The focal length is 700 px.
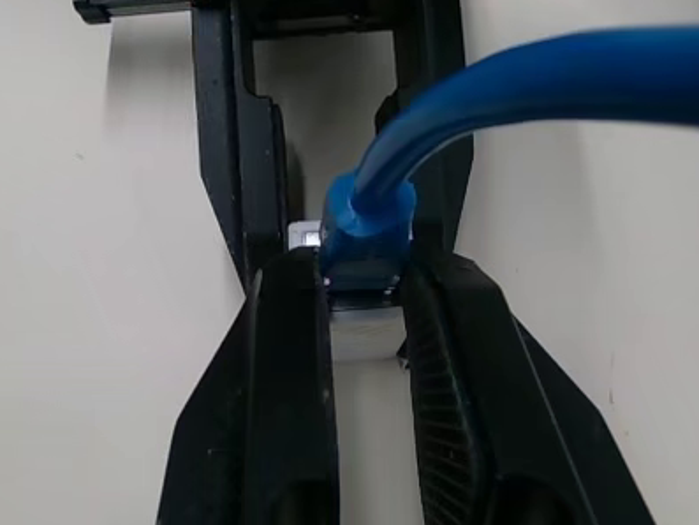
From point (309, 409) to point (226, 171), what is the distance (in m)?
0.066

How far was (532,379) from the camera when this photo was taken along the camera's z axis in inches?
2.76

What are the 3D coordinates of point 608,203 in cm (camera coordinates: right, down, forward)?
(5.8, -1.3, 15.9)

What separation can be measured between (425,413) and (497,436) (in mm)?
16

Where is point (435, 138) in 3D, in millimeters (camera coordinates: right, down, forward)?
(8, -11, 61)

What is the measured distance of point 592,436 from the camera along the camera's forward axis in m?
0.067

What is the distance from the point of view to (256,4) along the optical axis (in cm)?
12.9

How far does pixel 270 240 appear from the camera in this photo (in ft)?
0.398

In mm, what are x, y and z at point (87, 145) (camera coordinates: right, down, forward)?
(-62, -27, 158)

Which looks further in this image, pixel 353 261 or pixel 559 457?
pixel 353 261

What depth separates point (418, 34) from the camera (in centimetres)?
12.5

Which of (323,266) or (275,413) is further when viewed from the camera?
(323,266)

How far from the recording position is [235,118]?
12.2 centimetres

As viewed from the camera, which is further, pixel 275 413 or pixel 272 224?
pixel 272 224

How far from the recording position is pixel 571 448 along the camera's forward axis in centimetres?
6.5

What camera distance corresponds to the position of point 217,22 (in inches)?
4.81

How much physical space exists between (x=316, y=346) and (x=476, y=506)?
21 mm

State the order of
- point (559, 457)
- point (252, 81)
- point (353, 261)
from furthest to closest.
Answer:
point (252, 81)
point (353, 261)
point (559, 457)

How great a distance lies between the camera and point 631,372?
149mm

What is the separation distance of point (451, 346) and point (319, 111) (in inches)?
3.82

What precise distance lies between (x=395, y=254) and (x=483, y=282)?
0.042 feet

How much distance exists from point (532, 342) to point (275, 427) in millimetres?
29

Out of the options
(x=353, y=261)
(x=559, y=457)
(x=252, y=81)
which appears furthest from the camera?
(x=252, y=81)
